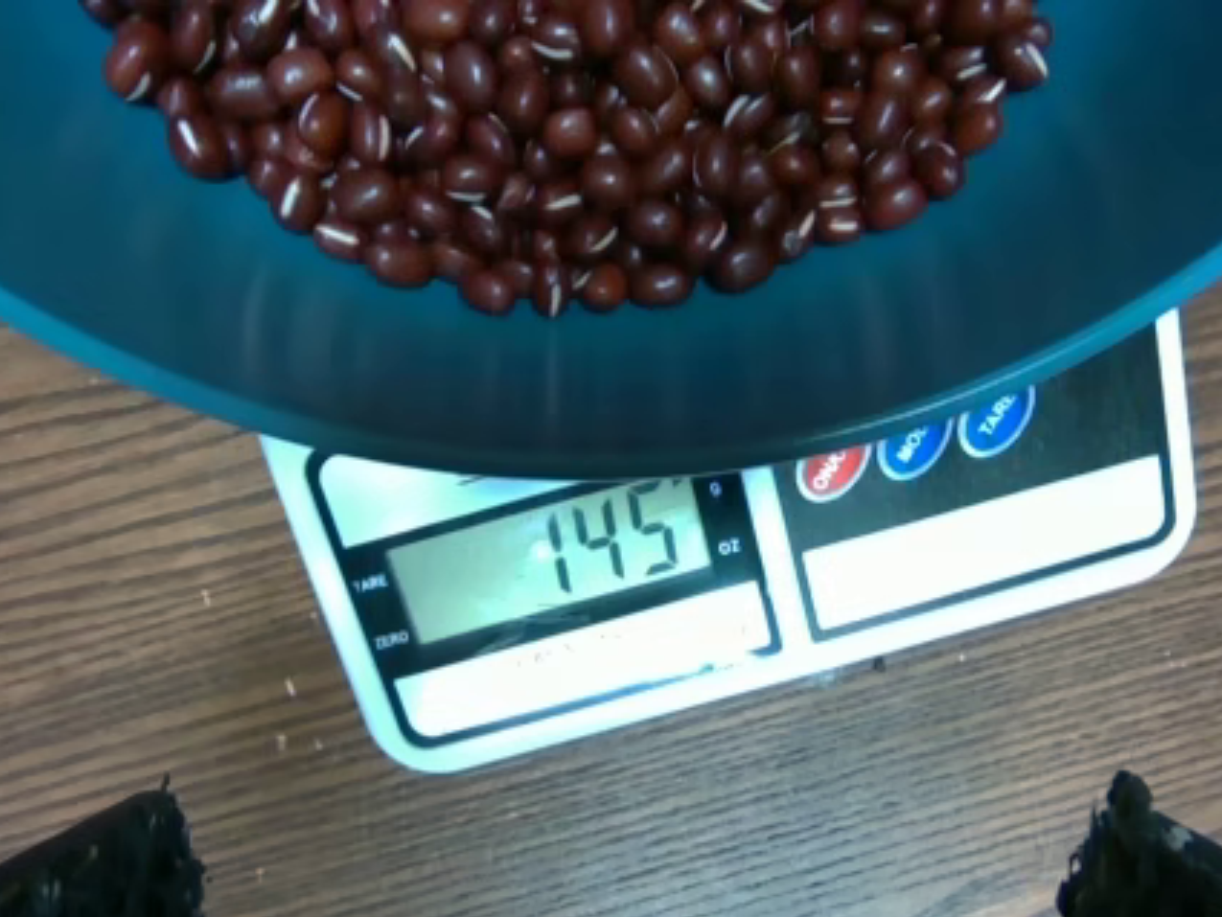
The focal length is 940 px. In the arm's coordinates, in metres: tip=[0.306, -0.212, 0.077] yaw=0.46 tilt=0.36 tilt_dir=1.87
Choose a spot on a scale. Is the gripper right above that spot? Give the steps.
Scale: pixel (553, 607)
Where the gripper would land: (627, 672)
Offset right in the picture ~ -0.012 m
Offset up in the picture ~ 0.012 m
Picture right, in the arm's axes = (cos(yaw), sin(yaw)) = (cos(0.46), sin(0.46)) = (0.896, 0.444)
Picture up, in the arm's axes = (-sin(yaw), cos(yaw)) = (-0.444, 0.896)
Move = offset right * picture right + offset up * picture up = -0.012 * (0.896, 0.444) + 0.012 * (-0.444, 0.896) = (-0.016, 0.005) m
New position = tip + move = (0.306, -0.212) + (-0.016, 0.005) = (0.290, -0.207) m
Distance to move = sqrt((-0.016)**2 + 0.005**2) = 0.017 m
Lined up (within 0.02 m)? 0.017 < 0.02, so yes
